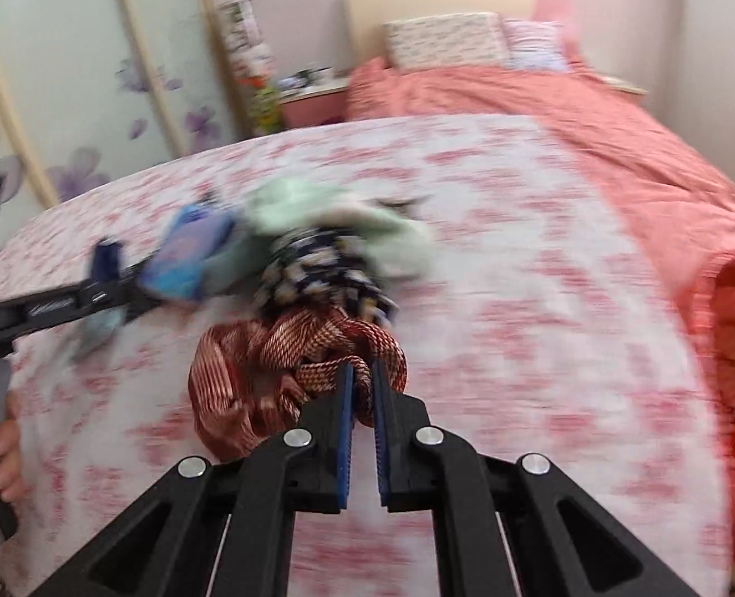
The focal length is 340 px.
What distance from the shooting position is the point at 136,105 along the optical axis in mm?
1070

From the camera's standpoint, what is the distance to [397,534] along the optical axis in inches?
4.29

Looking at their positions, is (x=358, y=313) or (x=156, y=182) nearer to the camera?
(x=358, y=313)

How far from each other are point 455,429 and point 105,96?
156.0cm

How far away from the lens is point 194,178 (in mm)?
367

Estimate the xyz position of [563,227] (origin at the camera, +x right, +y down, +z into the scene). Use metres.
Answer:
(0.139, -0.049, 0.210)

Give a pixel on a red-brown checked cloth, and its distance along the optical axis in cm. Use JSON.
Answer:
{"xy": [276, 368], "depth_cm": 12.2}

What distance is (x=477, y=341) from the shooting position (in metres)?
0.16

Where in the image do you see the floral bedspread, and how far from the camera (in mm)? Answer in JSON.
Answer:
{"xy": [531, 268], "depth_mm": 189}

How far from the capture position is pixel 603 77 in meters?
1.54

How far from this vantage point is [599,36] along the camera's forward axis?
1424 mm

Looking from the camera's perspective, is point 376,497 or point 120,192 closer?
point 376,497

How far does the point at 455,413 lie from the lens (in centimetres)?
14.1

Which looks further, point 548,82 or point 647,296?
point 548,82

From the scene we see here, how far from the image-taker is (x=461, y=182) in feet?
0.86

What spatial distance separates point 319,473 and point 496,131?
14.79 inches

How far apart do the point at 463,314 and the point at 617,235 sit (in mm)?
142

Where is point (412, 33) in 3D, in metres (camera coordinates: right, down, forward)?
(0.257, -1.453, 1.463)

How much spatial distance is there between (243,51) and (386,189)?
203.0cm
